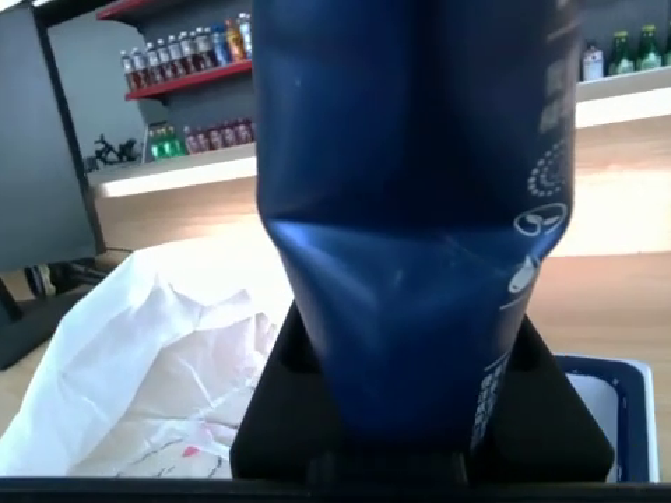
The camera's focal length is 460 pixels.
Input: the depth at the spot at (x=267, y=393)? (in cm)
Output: Approximately 7.7 cm
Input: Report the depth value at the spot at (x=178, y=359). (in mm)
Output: Approximately 458 mm
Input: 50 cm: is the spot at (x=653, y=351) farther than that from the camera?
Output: No
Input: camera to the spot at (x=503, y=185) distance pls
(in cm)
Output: Approximately 5.0 cm
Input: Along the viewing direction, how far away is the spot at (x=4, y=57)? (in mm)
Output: Approximately 527 mm
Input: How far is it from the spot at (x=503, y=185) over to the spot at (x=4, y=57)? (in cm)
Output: Approximately 64.8 cm
